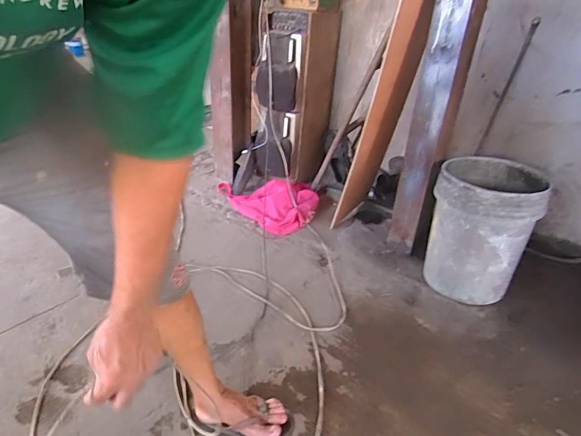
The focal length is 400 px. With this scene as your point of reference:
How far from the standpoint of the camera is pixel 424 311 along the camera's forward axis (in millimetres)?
1310

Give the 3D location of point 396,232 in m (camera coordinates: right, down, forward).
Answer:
(0.400, 0.054, 1.542)

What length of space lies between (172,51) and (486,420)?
1.092 metres

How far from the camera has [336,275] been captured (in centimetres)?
141.3

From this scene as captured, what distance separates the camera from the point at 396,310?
50.87 inches

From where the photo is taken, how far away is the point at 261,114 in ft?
6.163

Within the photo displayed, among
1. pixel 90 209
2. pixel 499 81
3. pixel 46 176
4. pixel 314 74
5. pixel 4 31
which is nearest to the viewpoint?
pixel 4 31

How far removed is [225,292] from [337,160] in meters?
1.016

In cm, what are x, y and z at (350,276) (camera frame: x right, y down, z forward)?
(20.8, 20.6, 141.8)

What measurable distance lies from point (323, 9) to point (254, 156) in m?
0.723

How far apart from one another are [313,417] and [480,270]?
672 millimetres

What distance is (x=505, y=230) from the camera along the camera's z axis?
1.163 m

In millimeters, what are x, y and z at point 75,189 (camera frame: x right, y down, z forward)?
(-293, -39, 521)

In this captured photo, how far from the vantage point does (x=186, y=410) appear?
3.063 ft

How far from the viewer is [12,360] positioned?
3.281 ft

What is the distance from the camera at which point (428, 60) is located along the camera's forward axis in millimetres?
1242

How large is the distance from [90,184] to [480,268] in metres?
1.118

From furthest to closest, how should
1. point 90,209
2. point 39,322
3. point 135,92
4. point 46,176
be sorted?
point 39,322 → point 90,209 → point 46,176 → point 135,92

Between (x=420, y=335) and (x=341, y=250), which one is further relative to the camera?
(x=341, y=250)

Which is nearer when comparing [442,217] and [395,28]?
[395,28]

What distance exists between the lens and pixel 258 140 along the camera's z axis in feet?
6.256

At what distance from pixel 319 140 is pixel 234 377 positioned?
1311mm

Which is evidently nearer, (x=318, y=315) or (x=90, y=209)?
(x=90, y=209)
